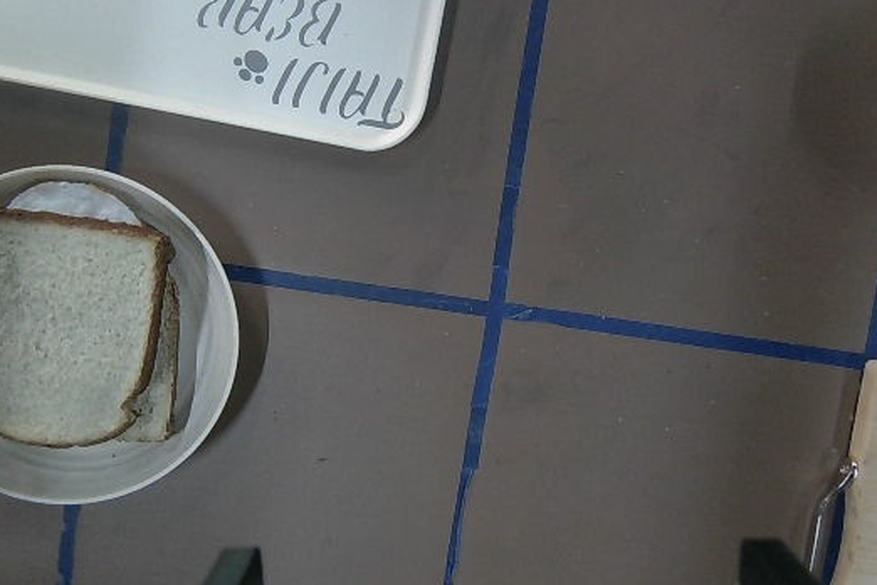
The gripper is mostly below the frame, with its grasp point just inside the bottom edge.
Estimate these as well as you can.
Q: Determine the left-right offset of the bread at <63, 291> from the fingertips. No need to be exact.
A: 9 inches left.
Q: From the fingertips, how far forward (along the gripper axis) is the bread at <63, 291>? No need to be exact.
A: 12 inches.
